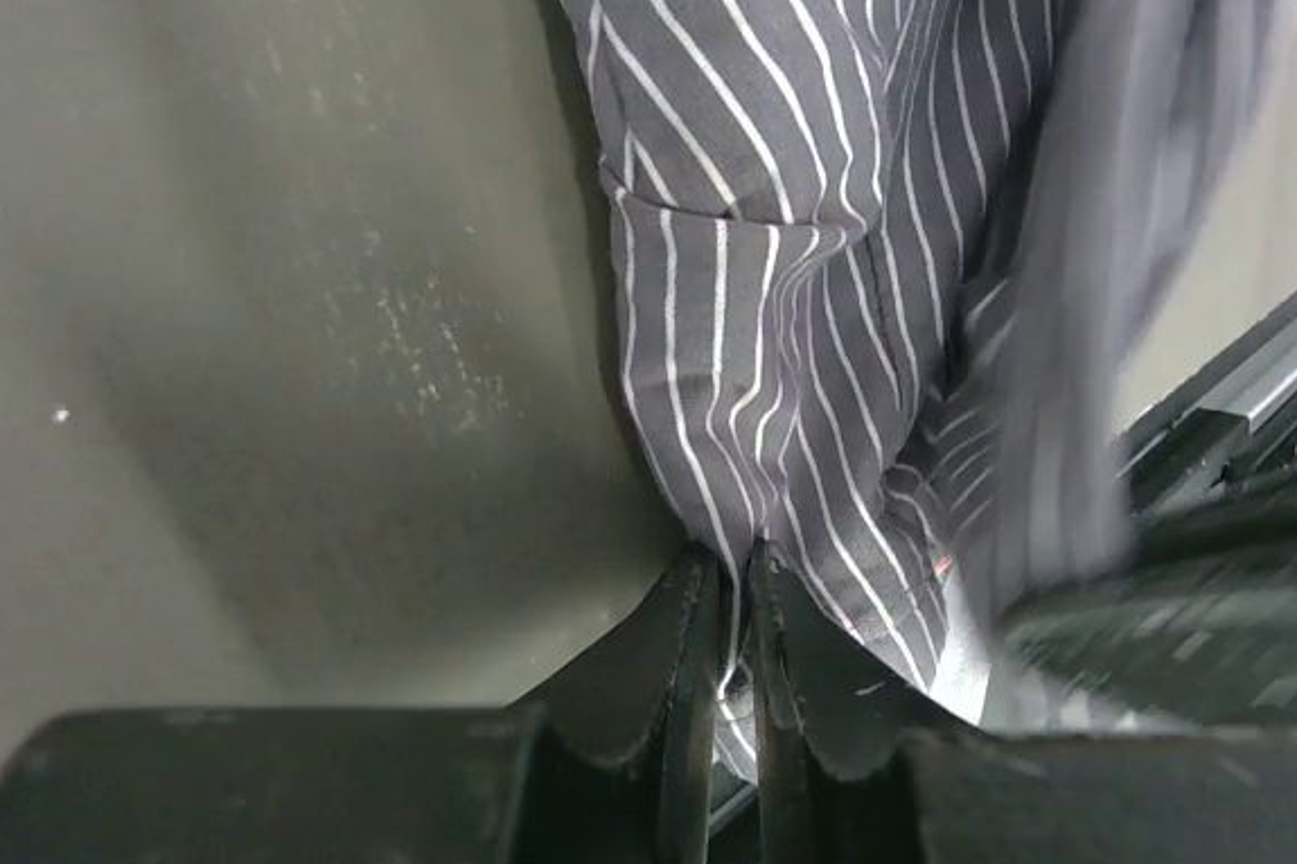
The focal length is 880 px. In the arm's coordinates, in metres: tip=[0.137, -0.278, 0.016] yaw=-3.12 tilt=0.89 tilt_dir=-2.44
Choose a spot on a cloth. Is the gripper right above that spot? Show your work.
Cloth: pixel (919, 143)
Where the gripper would land: (708, 549)
Gap right in the image ≈ 0.041 m
Gap up in the image ≈ 0.066 m
Image right, in the arm's axes = (cos(yaw), sin(yaw)) = (cos(-3.12), sin(-3.12)) = (-1.000, -0.022)
Image up, in the arm's axes = (-sin(yaw), cos(yaw)) = (0.022, -1.000)
Move = gap right × image right + gap up × image up = 0.041 × (-1.000, -0.022) + 0.066 × (0.022, -1.000) = (-0.040, -0.067) m
Target = tip + move = (0.137, -0.278) + (-0.040, -0.067) = (0.097, -0.345) m
Length of the move = √((-0.040)² + (-0.067)²) = 0.078 m
Lined up (within 0.02 m)? 0.078 ≥ 0.02, so no
